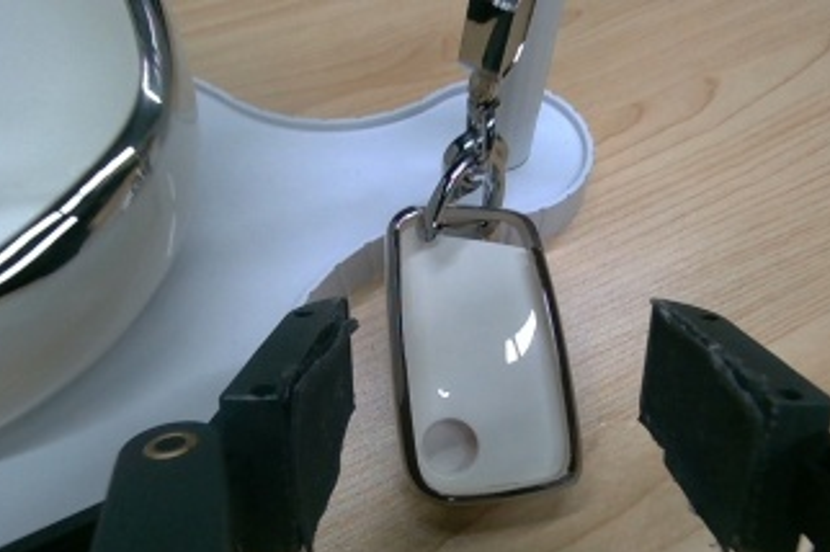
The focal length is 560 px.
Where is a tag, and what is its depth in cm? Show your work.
Position in the image: (480, 372)
Endpoints: (463, 206), (495, 496)
Size in pixels = √((495 - 463)² + (496 - 206)²) = 292 px
Actual size ≈ 6.6 cm
Distance from the camera = focal length · actual size / size in pixels = 560 · 6.6 / 292 = 12.7 cm
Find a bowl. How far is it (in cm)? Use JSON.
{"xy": [50, 112], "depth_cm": 13.9}
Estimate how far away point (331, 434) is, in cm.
8.6
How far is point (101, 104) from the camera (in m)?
0.138
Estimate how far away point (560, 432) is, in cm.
12.3
